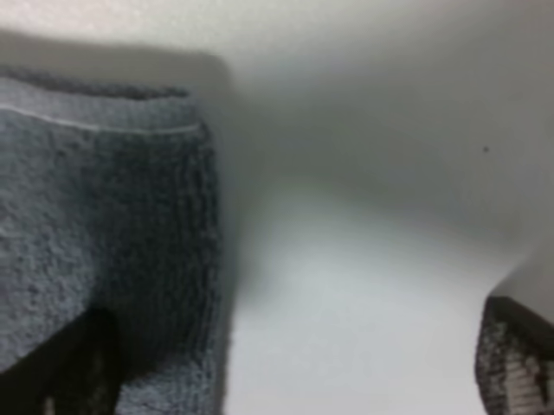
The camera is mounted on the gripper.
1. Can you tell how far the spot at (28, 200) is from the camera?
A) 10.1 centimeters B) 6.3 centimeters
A
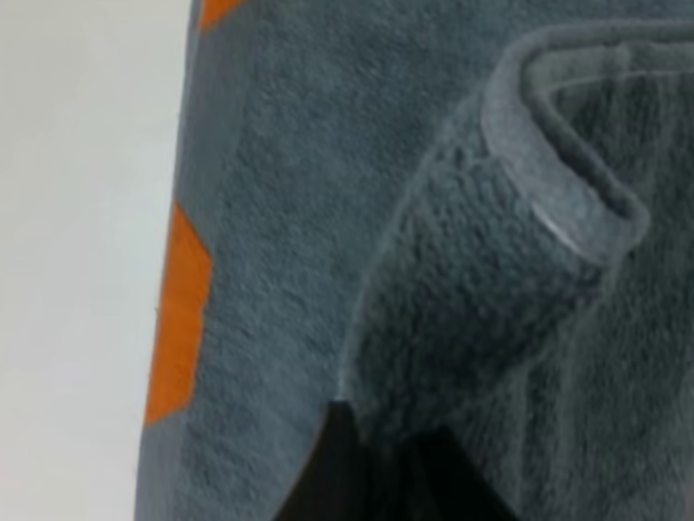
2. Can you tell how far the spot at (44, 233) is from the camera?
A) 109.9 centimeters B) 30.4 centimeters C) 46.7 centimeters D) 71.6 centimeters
B
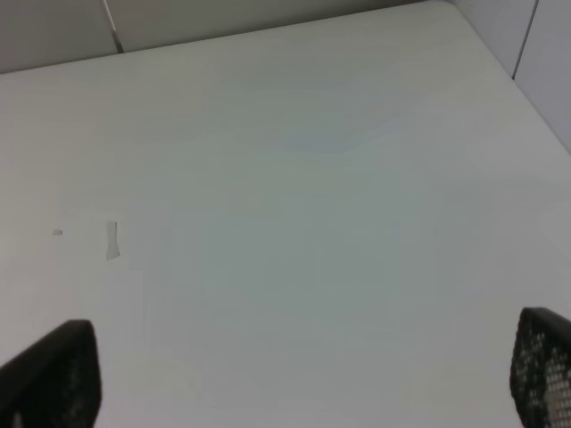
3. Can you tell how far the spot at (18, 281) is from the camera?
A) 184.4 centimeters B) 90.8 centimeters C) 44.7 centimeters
C
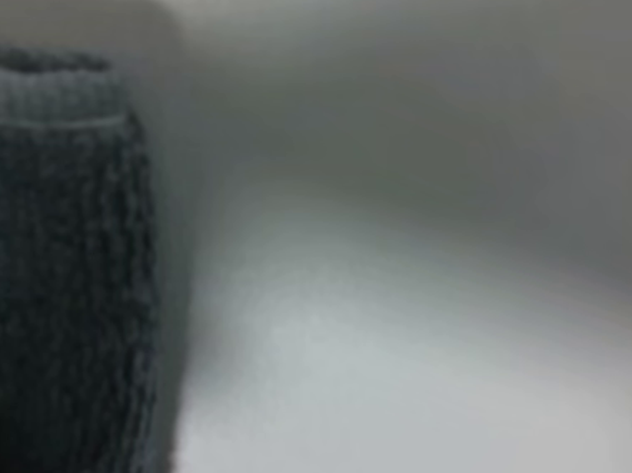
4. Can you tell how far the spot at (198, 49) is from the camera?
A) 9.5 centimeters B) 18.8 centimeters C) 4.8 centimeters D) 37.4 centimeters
A
